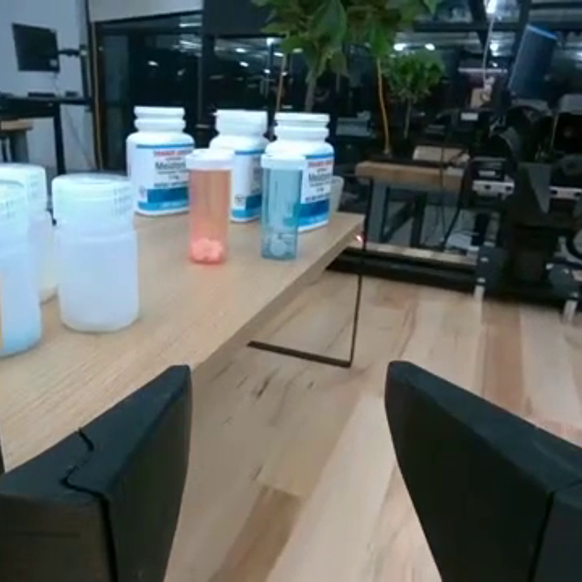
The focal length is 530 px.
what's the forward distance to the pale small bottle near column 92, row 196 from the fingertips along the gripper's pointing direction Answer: 9.8 cm forward.
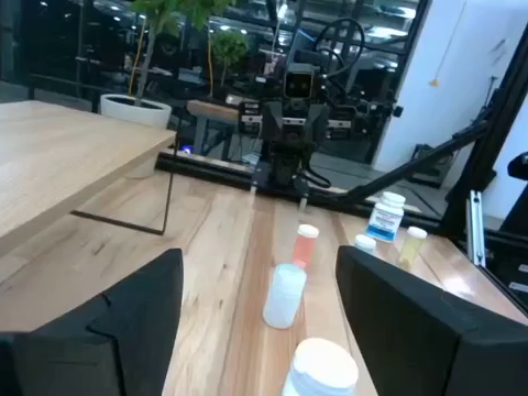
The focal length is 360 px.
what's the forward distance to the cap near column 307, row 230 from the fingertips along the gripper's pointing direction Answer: 33.0 cm forward.
